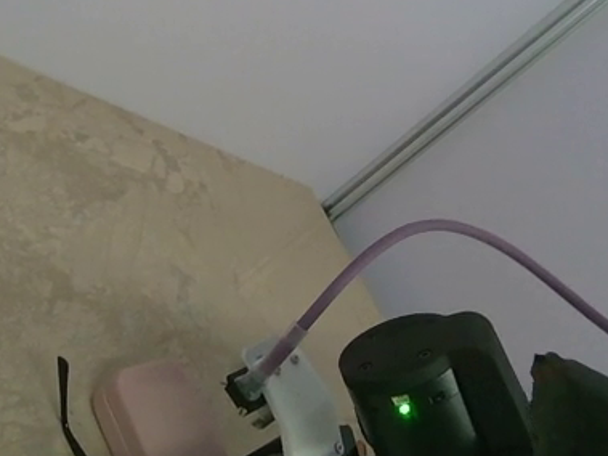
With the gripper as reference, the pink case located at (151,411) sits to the left.
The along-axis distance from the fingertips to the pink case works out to 0.228 meters.
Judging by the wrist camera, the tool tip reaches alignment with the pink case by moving down.
